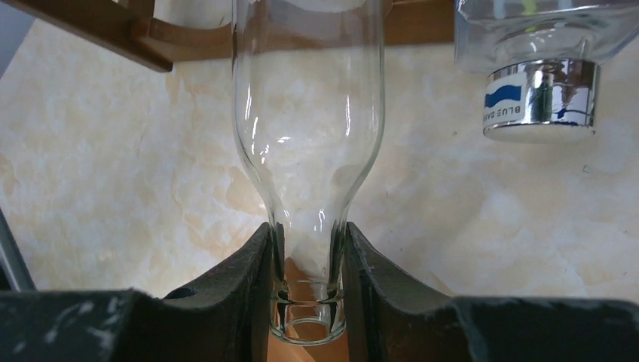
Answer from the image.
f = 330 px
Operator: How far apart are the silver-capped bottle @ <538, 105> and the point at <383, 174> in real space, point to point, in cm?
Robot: 10.2 cm
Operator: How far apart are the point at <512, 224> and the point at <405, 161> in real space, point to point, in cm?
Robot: 6.5 cm
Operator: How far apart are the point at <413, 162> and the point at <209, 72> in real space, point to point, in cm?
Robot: 17.1 cm
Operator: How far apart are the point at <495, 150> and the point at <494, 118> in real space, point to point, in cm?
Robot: 7.0 cm
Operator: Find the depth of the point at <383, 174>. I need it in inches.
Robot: 7.8 in
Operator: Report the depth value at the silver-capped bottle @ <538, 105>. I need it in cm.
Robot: 10.2 cm
